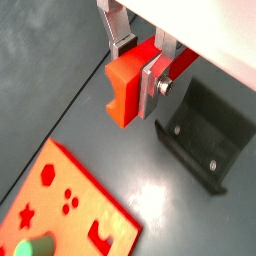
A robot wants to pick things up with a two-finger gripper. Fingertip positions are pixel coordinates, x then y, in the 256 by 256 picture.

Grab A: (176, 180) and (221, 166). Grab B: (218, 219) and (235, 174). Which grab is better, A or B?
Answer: A

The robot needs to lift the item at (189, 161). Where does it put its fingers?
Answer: [[179, 169], [190, 151]]

